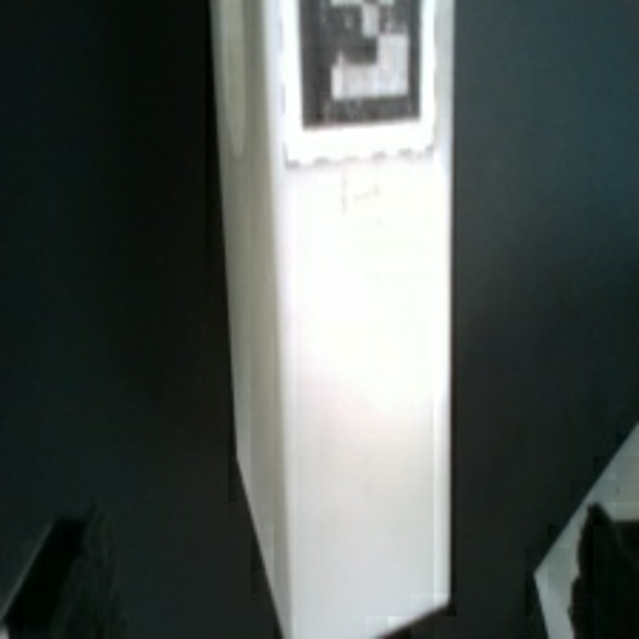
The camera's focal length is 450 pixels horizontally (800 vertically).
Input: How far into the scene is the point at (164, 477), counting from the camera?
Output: Roughly 12.3 centimeters
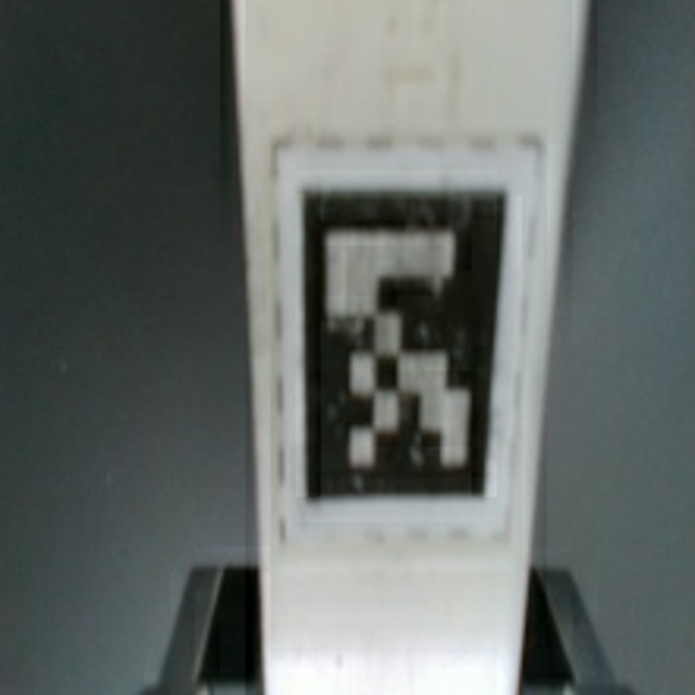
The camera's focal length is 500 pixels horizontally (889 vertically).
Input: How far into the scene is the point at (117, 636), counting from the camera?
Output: Roughly 13.3 centimeters
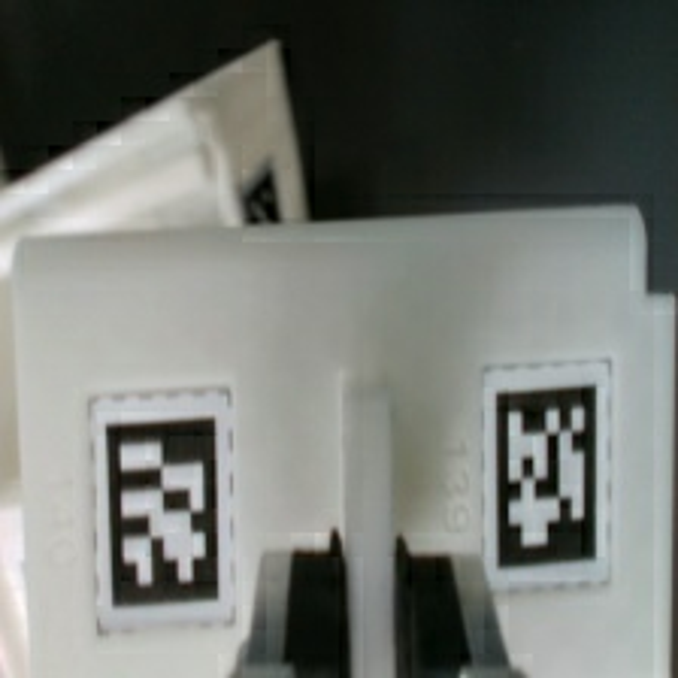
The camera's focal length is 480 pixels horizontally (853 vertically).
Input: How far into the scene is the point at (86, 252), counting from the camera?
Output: Roughly 11.1 centimeters
